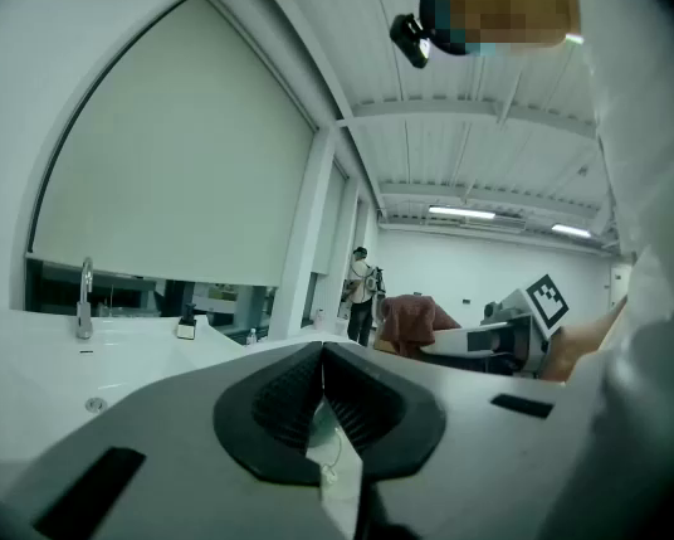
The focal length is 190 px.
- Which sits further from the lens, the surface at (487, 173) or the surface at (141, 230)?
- The surface at (487, 173).
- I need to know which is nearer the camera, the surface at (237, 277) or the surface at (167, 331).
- The surface at (167, 331).
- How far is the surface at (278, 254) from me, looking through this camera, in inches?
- 60 in.
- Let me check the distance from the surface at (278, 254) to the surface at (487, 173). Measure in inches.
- 125 in.
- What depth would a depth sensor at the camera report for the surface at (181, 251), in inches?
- 30 in.
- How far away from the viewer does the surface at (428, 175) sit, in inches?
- 110 in.
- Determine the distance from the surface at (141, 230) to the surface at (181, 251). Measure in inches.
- 9 in.
